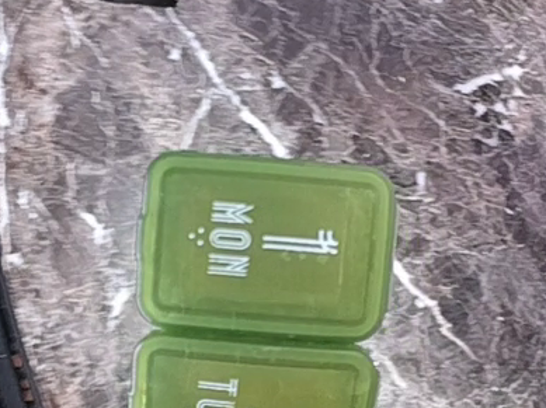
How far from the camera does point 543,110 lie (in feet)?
0.707

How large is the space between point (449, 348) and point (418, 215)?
0.065 metres

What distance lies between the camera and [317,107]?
0.250 meters

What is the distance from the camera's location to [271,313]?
0.240 feet

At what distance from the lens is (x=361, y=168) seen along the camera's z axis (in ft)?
0.246

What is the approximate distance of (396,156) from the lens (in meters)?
0.233

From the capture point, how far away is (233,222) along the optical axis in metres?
0.074

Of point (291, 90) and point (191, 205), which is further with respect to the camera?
point (291, 90)

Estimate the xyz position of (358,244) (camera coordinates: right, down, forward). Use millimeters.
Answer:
(13, 6, 75)

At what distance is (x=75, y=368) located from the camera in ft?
0.854

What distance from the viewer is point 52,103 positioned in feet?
1.006

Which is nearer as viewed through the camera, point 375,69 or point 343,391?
point 343,391

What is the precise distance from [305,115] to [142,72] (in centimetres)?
11.1

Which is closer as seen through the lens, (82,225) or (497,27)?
(497,27)

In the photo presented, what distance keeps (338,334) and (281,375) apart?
1.1cm

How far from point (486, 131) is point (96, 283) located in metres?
0.230

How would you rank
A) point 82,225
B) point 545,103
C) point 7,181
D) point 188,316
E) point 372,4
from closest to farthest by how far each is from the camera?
point 188,316 → point 545,103 → point 372,4 → point 82,225 → point 7,181

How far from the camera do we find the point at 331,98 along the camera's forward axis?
24.9 cm

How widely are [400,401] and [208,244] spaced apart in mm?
175

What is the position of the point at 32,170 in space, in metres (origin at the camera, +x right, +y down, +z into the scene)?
(-0.163, -0.024, 0.300)

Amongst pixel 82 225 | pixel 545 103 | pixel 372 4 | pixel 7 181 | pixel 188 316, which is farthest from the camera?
pixel 7 181

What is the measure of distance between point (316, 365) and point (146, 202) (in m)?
0.038

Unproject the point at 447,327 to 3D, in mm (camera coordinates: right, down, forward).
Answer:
(82, 56, 210)
